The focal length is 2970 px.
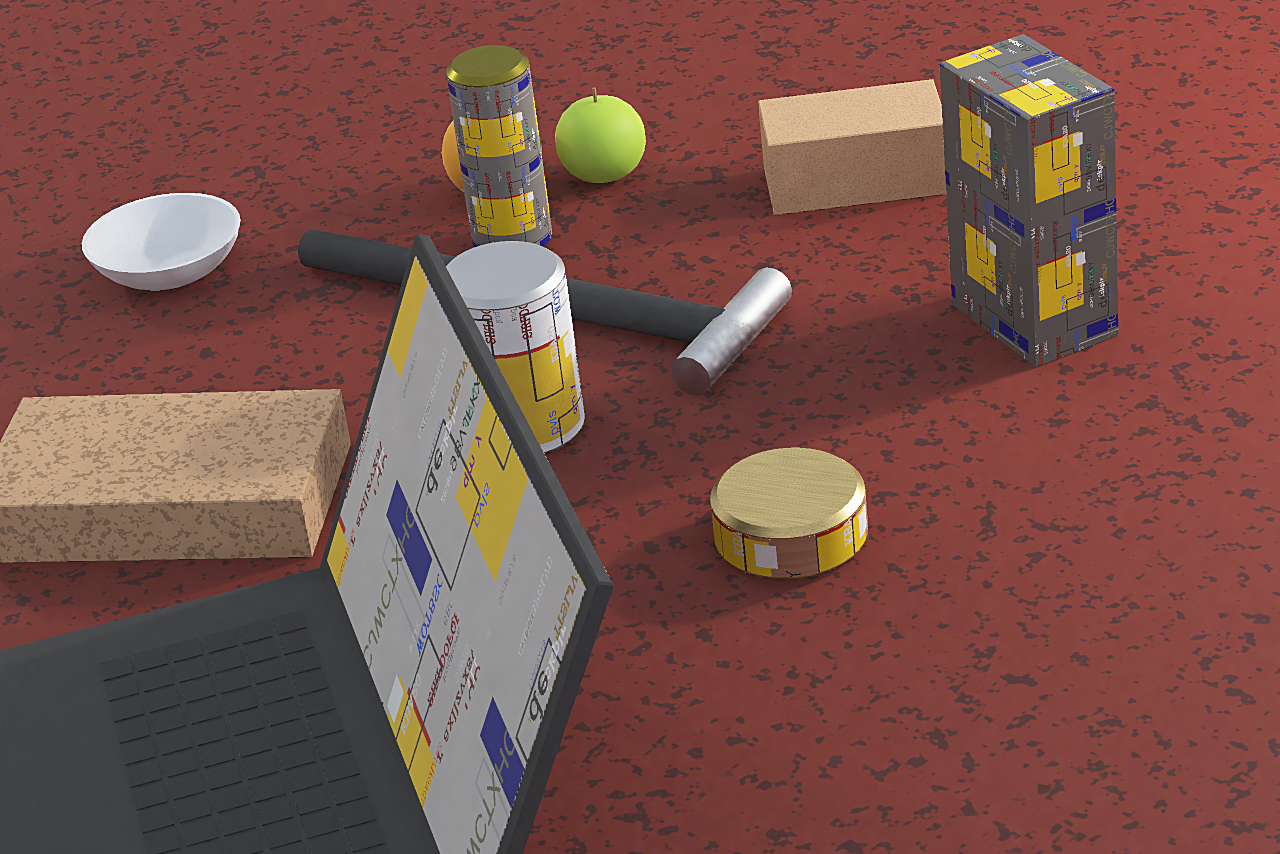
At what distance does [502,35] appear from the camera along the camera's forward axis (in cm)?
222.1

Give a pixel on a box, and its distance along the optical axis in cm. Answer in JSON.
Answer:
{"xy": [170, 475], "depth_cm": 168.7}

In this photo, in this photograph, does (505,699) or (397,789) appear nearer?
(505,699)

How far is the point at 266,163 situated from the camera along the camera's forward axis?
82.12 inches

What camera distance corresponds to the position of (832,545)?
1600 millimetres

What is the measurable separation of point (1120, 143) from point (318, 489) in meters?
0.625

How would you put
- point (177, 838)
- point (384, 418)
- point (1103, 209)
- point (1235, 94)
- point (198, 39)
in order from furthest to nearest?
point (198, 39) → point (1235, 94) → point (1103, 209) → point (384, 418) → point (177, 838)

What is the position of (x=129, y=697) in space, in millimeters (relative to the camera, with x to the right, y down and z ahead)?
(-269, 143, 1563)

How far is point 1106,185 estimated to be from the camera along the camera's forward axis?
1723 mm

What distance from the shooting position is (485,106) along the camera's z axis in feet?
6.128

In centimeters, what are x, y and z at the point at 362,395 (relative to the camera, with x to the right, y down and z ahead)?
(-17.0, -1.9, 181.4)

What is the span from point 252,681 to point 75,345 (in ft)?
1.365

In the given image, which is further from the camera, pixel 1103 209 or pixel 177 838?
pixel 1103 209

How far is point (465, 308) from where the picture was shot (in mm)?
1493

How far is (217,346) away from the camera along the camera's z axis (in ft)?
6.173

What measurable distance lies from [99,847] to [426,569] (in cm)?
21.1

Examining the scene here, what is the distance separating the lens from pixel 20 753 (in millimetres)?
1533
